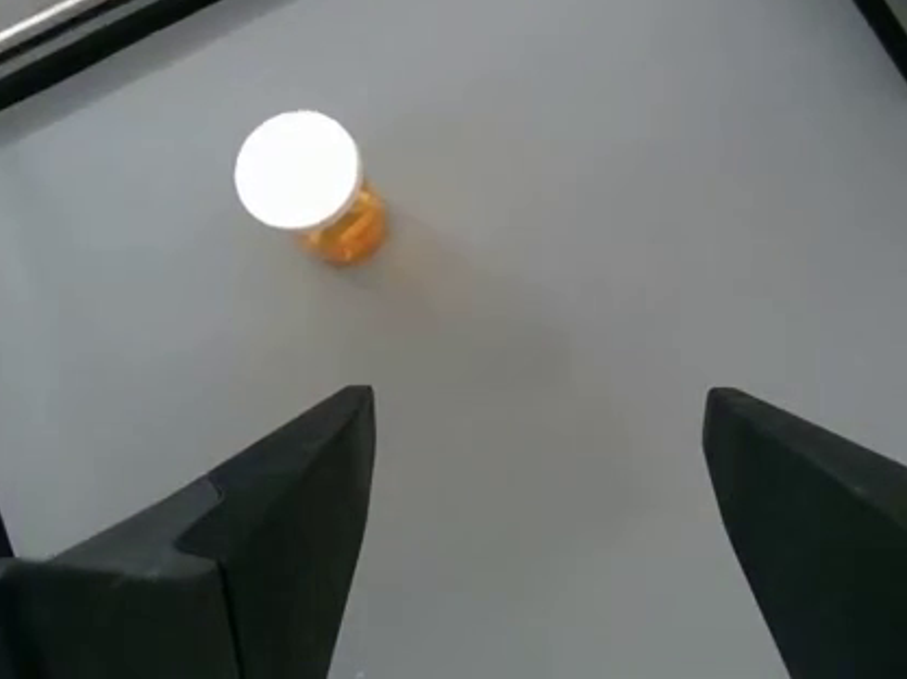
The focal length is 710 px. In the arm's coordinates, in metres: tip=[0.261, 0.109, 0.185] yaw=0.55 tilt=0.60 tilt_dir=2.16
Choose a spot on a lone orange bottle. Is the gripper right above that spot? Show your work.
Lone orange bottle: at (318, 190)
Where the gripper would land: (517, 454)
Error right in the image ≈ -0.069 m
Error up in the image ≈ 0.090 m
Image right, in the arm's axes = (cos(yaw), sin(yaw)) = (cos(0.55), sin(0.55)) = (0.853, 0.523)
Image up, in the arm's axes = (-sin(yaw), cos(yaw)) = (-0.523, 0.853)
Move = error right * image right + error up * image up = -0.069 * (0.853, 0.523) + 0.090 * (-0.523, 0.853) = (-0.106, 0.041) m
New position = tip + move = (0.261, 0.109) + (-0.106, 0.041) = (0.155, 0.150) m
Length of the move = sqrt((-0.106)^2 + 0.041^2) = 0.114 m
Lined up (within 0.02 m)? 0.114 >= 0.02, so no
